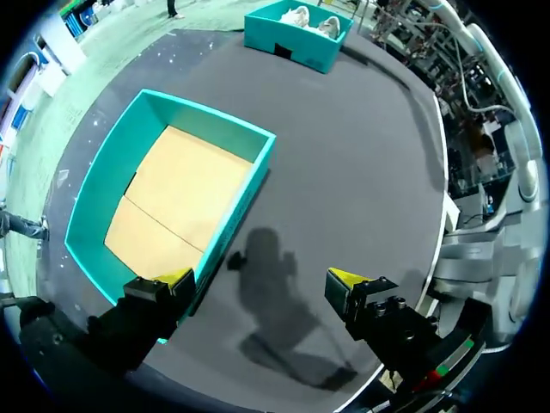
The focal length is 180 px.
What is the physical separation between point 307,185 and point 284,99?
24.4 cm

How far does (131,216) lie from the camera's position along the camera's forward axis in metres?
0.335

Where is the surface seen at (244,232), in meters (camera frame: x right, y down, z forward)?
(-0.051, 0.054, 0.365)

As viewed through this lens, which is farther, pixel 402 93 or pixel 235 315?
pixel 402 93

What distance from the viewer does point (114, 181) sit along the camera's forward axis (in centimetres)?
29.3

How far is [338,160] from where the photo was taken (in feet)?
1.349

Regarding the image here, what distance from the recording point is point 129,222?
333mm

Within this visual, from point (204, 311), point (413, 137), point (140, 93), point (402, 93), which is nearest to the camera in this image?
point (140, 93)

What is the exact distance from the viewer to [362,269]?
0.376 m

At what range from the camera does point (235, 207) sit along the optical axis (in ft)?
0.782

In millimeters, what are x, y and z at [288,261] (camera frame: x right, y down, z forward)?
(39, 116, 365)

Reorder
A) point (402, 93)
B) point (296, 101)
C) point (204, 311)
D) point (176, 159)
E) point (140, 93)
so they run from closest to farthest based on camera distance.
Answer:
1. point (140, 93)
2. point (204, 311)
3. point (176, 159)
4. point (296, 101)
5. point (402, 93)

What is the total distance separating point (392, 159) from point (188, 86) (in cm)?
63.2

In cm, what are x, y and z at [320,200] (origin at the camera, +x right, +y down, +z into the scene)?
(11.4, -1.1, 39.1)

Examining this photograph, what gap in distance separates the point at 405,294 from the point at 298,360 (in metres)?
0.352

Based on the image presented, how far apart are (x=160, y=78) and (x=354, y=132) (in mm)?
630

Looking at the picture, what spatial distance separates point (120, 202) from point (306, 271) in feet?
1.528

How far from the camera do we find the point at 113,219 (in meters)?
0.326

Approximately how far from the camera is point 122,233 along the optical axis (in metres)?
0.326

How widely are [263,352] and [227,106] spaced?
0.609m

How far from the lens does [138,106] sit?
0.258 metres

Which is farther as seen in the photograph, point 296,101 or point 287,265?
point 296,101

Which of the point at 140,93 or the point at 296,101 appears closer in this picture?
the point at 140,93
